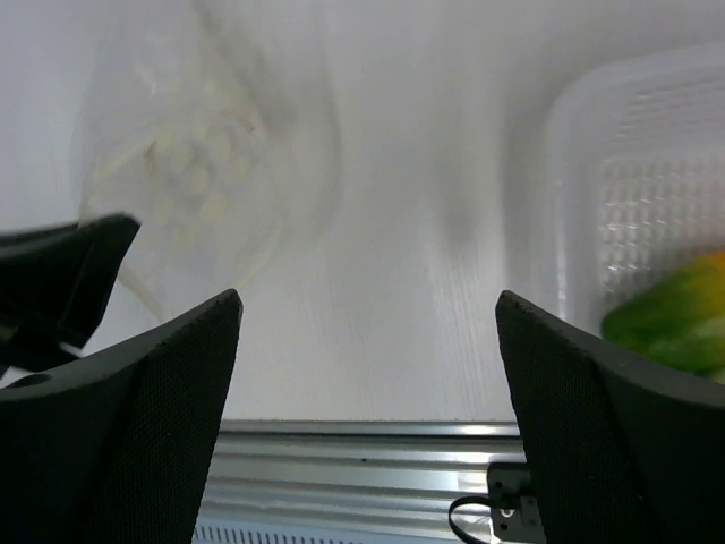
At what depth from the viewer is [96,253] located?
269 mm

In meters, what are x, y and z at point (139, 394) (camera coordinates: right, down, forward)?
(-0.045, 0.024, 0.088)

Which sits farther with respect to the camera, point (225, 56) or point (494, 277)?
point (225, 56)

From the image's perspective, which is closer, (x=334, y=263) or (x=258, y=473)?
(x=334, y=263)

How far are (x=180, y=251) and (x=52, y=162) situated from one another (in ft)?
0.655

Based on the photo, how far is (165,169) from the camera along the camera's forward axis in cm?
45.7

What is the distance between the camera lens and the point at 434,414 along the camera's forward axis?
0.408 m

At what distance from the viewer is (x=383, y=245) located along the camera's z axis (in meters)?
0.399

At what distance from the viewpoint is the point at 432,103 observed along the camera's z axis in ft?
1.205

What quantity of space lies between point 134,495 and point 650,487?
9.2 centimetres

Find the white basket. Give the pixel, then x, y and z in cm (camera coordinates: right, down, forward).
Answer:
(589, 147), at (16.9, -9.7, 33.5)

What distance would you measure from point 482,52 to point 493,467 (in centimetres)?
34.9

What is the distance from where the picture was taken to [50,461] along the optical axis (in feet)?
0.210

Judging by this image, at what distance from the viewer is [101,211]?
1.617ft

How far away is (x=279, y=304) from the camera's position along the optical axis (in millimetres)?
440

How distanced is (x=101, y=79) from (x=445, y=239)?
0.402m

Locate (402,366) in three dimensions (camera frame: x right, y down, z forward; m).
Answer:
(0.032, 0.085, 0.410)

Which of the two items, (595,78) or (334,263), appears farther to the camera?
(334,263)
